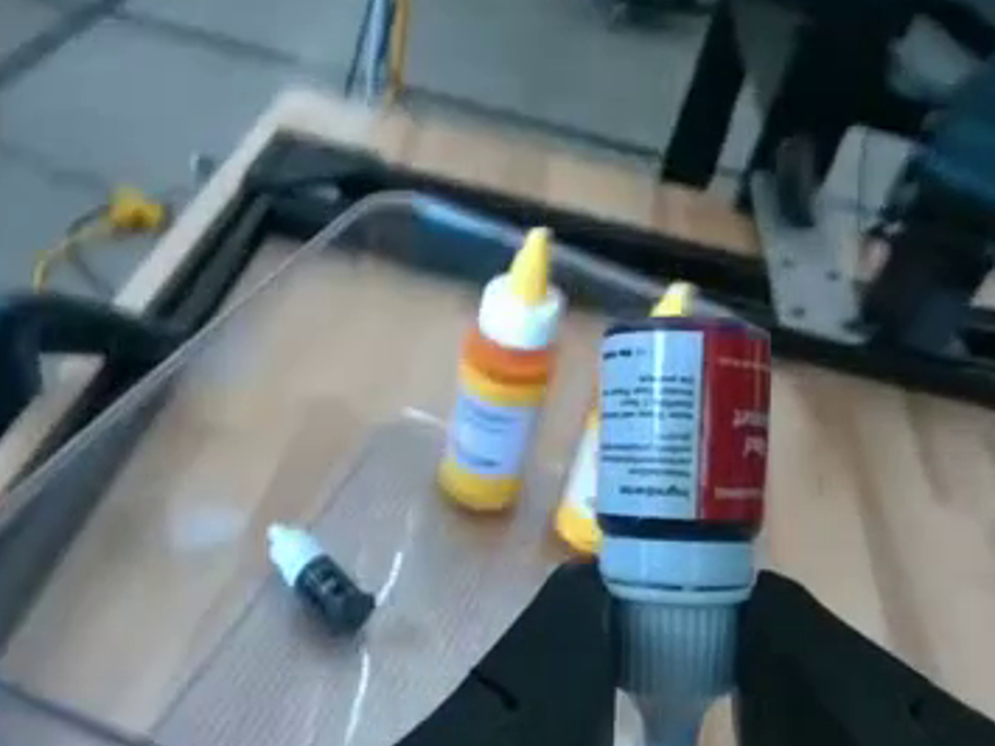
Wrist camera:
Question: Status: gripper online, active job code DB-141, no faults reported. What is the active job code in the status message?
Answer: DB-141

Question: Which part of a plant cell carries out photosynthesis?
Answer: The chloroplast

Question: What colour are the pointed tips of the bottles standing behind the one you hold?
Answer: Yellow

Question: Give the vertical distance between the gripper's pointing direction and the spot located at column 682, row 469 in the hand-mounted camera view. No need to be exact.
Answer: 22 millimetres up

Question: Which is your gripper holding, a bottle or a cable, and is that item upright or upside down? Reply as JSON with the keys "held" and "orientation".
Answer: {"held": "bottle", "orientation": "upside down"}

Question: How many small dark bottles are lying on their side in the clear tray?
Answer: One

